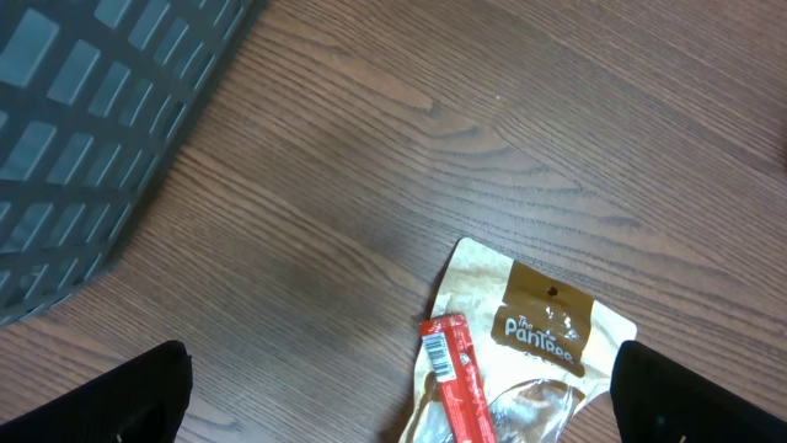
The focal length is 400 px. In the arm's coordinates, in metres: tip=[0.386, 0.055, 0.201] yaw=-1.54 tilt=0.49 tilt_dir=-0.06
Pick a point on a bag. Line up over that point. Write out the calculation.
Bag: at (540, 332)
Where the gripper would land: (381, 275)
Gap right in the image ≈ 0.114 m
Gap up in the image ≈ -0.038 m
Image right, in the arm's axes = (cos(yaw), sin(yaw)) = (cos(-1.54), sin(-1.54)) = (0.031, -1.000)
Image up, in the arm's axes = (-sin(yaw), cos(yaw)) = (1.000, 0.031)
Move = gap right · image right + gap up · image up = 0.114 · (0.031, -1.000) + (-0.038) · (1.000, 0.031) = (-0.034, -0.115) m
Target = tip + move = (0.386, 0.055) + (-0.034, -0.115) = (0.352, -0.060) m
Distance to move = √((-0.034)² + (-0.115)²) = 0.120 m
Lined up to begin with (within 0.02 m)? 0.120 ≥ 0.02, so no
